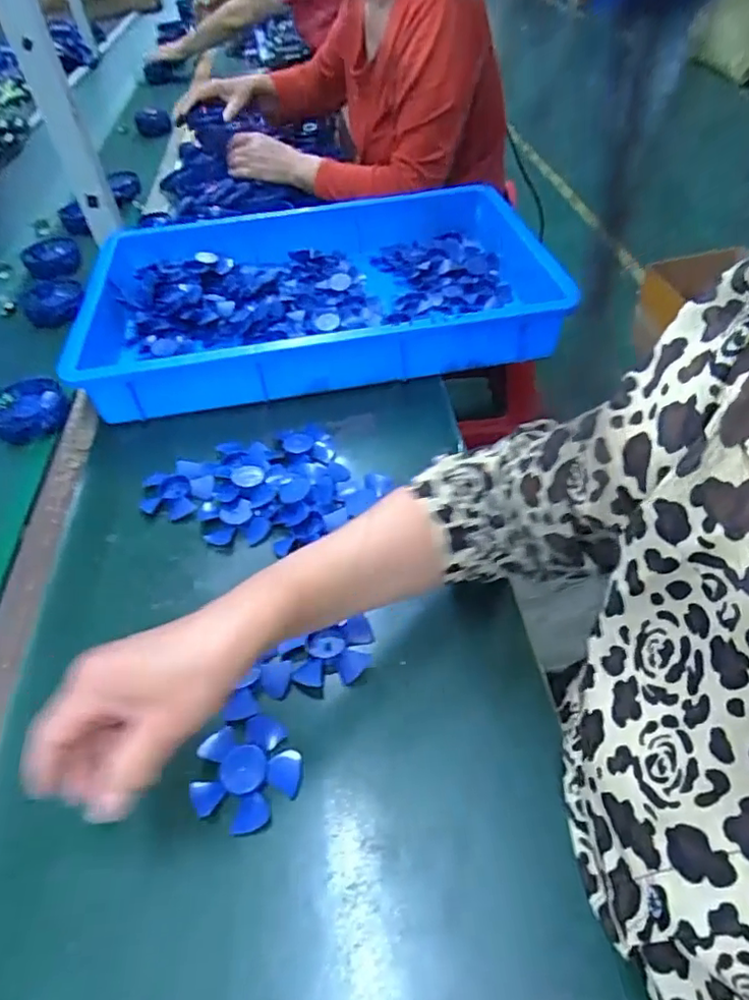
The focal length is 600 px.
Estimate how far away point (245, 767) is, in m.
0.401
